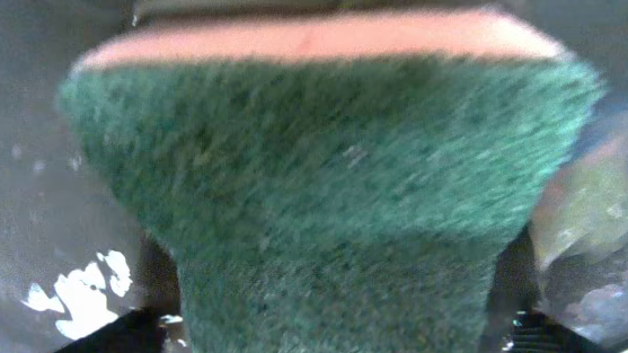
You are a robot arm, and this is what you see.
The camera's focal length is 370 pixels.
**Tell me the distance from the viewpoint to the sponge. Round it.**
2 inches

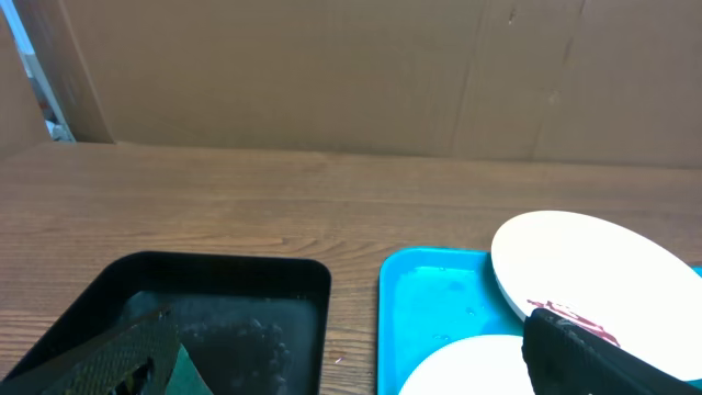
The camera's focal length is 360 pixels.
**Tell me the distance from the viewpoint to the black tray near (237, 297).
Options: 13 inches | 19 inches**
13 inches

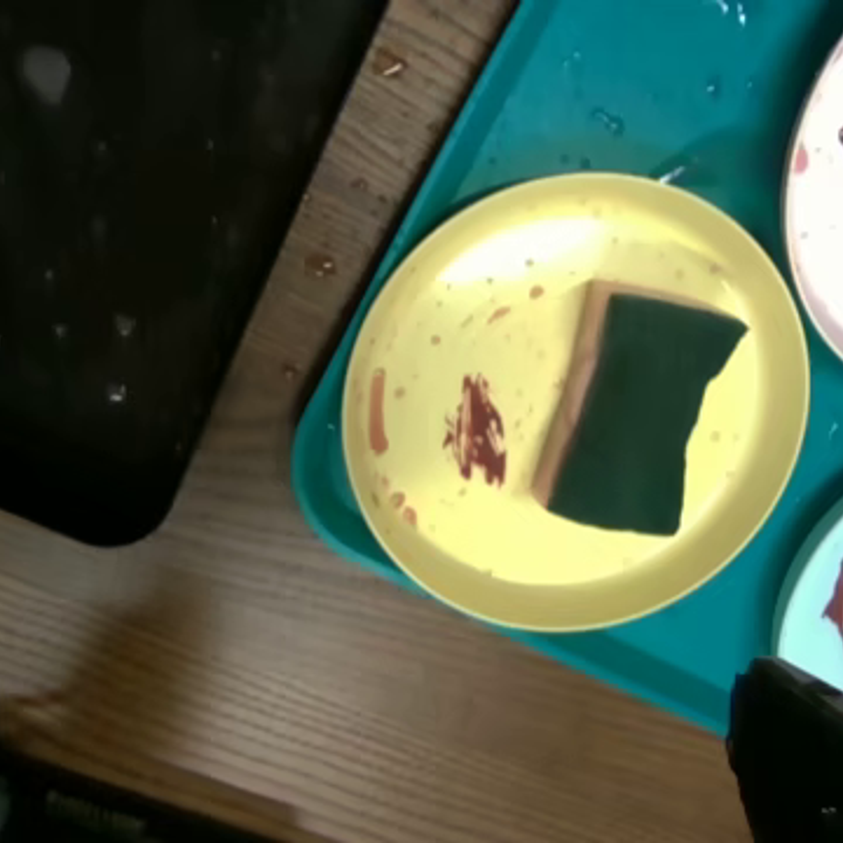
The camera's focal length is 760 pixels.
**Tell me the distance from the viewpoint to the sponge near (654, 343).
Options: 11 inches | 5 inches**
11 inches

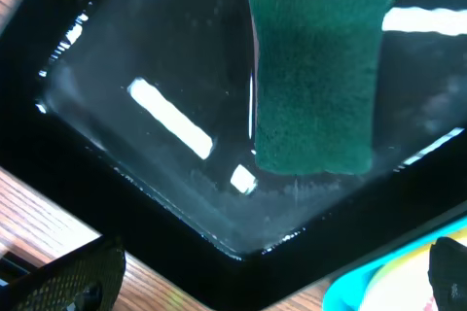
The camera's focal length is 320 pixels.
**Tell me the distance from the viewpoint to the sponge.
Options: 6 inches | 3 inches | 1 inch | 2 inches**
6 inches

